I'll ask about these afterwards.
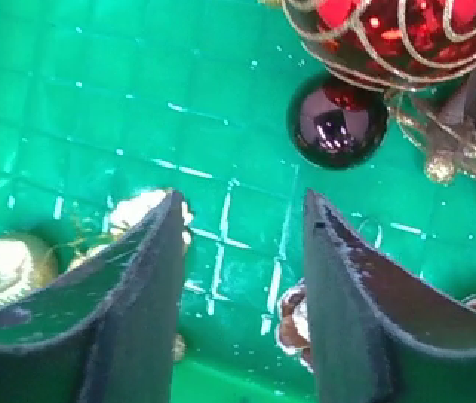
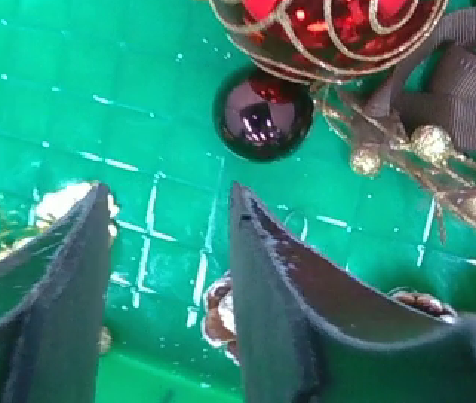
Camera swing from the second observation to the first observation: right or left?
left
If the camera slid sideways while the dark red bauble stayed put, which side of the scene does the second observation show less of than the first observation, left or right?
left
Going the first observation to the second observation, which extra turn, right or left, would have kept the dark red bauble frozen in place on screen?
left
